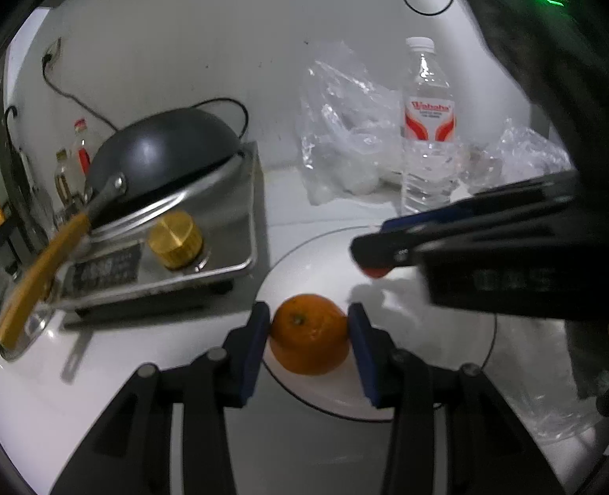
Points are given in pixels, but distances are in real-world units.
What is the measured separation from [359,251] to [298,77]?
50.4cm

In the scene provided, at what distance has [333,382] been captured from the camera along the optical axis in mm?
131

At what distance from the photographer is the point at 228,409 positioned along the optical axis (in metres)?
0.132

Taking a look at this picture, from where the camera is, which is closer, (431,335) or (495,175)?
(431,335)

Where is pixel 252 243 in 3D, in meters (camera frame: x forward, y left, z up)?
(0.172, 0.038, 0.003)

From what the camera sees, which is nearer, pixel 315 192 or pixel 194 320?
pixel 194 320

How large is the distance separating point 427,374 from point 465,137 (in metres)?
0.757

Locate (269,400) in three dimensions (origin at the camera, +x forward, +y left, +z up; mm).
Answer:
(137, 23, -102)

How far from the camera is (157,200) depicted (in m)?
0.224

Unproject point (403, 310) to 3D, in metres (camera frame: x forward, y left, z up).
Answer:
(0.175, -0.078, -0.050)

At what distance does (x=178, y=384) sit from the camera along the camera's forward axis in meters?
0.062

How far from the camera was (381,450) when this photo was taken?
9.7 cm

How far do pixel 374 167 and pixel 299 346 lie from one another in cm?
28.0

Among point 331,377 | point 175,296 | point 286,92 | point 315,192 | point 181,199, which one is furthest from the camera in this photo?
point 286,92

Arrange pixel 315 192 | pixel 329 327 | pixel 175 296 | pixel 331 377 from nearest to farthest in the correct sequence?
pixel 329 327
pixel 331 377
pixel 175 296
pixel 315 192

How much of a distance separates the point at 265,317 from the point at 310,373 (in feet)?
0.117

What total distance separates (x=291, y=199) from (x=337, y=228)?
0.122m

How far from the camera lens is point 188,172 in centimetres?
27.0

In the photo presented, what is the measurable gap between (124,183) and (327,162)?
0.894 feet

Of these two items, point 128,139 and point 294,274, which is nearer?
point 294,274

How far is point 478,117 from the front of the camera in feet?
1.687

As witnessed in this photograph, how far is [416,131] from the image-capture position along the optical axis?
0.681 ft

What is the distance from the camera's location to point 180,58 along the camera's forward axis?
37.0 cm
